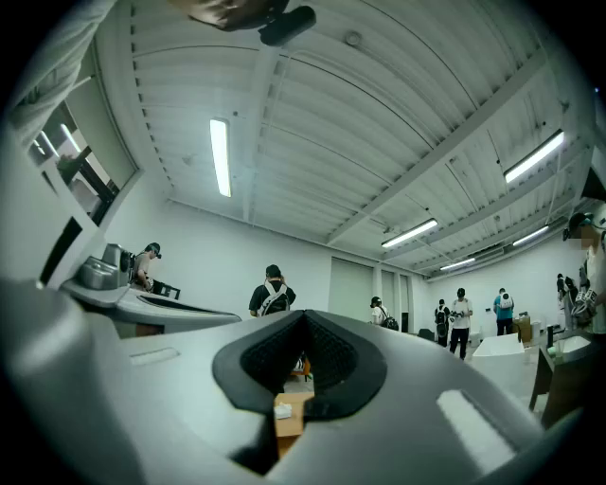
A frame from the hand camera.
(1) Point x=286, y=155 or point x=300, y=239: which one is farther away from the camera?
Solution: Point x=300, y=239
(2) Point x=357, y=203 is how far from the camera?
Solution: Approx. 218 cm
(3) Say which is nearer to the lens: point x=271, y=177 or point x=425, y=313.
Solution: Point x=271, y=177
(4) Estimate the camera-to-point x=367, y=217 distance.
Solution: Approx. 215 cm
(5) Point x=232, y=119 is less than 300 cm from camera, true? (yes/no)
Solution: Yes
